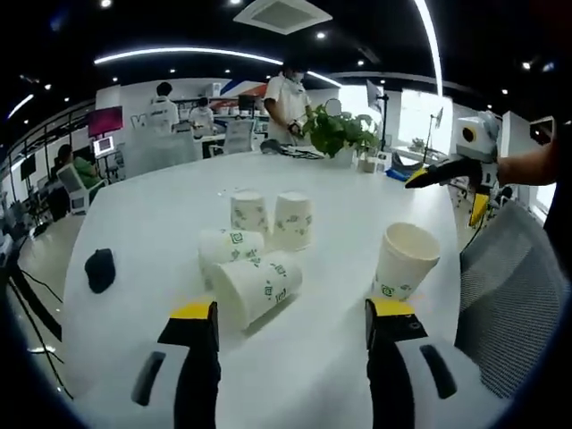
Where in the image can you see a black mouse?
(99, 268)

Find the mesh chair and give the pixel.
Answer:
(505, 296)

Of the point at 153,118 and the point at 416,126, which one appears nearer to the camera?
the point at 153,118

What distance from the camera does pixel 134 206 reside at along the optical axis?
430 millimetres

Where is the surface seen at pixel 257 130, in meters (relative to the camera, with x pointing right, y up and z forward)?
(-0.929, 2.408, 5.013)

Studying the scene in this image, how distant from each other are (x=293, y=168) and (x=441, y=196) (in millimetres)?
674

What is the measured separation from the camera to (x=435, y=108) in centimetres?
353.1

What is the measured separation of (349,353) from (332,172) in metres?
0.727

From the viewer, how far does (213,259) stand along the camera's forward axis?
0.200 metres

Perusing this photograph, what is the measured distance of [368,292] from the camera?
225mm

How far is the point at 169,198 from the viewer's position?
1.567ft

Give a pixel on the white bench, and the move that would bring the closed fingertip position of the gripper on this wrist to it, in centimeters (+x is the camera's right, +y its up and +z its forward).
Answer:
(161, 206), offset (-35.2, 7.2, 31.0)

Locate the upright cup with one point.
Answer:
(404,261)

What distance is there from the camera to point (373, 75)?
3886 mm

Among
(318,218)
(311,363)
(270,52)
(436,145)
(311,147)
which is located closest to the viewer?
(311,363)

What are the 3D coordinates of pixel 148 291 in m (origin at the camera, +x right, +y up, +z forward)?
(-0.199, -0.109, 0.194)

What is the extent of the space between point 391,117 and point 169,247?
6.181 m

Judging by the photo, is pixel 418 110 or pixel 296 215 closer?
pixel 296 215

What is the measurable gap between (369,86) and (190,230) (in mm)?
2298

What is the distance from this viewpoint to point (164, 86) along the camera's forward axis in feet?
5.086

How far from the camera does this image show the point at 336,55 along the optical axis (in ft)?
11.192
